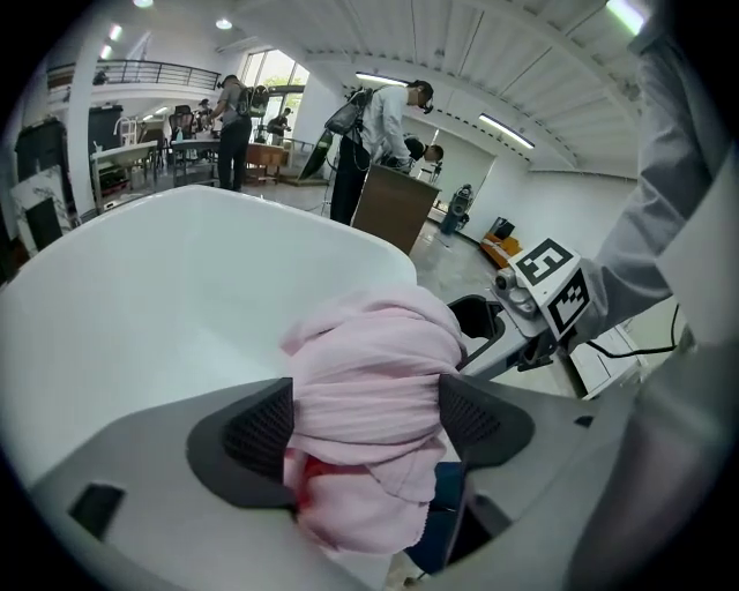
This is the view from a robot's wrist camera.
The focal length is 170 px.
1. how far away is point (469, 222) from the camera in this shot
(in cm) Leave out the unit.
455
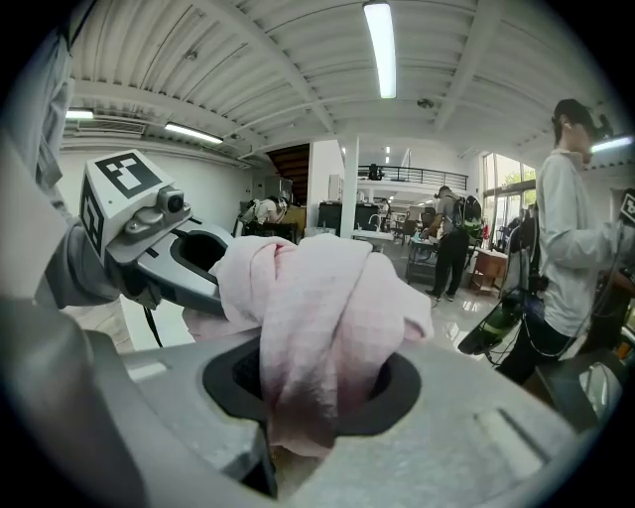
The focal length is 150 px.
2. how far away is point (310, 119) from the camera in this shot
(in cm) Leave out the unit.
229
